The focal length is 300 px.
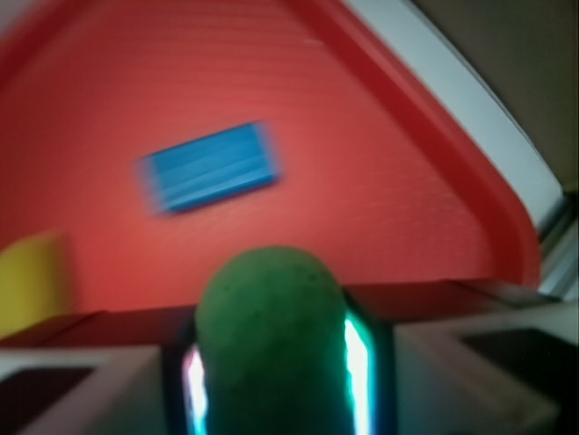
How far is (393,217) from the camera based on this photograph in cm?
15.5

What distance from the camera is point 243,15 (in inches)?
6.05

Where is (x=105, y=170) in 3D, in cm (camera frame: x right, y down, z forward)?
(-8.7, -2.6, 15.0)

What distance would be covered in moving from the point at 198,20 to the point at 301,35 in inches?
2.17

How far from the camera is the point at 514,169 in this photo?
0.16m

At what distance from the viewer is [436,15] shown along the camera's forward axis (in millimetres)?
155

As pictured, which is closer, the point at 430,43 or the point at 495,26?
the point at 495,26

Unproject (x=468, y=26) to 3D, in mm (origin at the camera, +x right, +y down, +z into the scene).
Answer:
(102, -103, 146)

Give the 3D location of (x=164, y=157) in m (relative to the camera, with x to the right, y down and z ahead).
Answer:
(-0.052, -0.030, 0.138)

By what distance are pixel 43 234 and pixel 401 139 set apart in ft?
0.64

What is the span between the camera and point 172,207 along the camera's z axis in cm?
13.9

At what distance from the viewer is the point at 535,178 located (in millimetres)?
162

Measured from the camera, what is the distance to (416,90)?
14.1 cm

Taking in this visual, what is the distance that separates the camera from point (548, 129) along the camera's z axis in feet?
0.50

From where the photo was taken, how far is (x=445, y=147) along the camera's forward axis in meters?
0.15

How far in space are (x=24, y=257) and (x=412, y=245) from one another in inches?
7.45

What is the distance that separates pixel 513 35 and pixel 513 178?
0.250 feet

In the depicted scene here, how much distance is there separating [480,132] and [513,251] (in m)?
0.07

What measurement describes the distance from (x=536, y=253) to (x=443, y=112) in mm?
87
